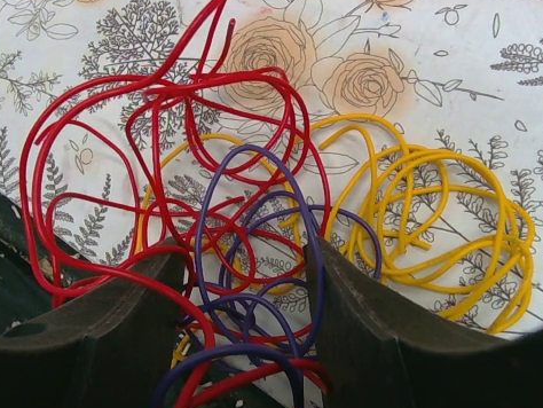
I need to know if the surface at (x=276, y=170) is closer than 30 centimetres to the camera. yes
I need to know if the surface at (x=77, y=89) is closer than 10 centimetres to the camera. no
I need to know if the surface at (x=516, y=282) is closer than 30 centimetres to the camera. yes
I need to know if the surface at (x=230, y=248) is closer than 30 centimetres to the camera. yes
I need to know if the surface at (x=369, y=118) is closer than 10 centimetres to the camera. no
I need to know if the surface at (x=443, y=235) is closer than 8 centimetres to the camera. no
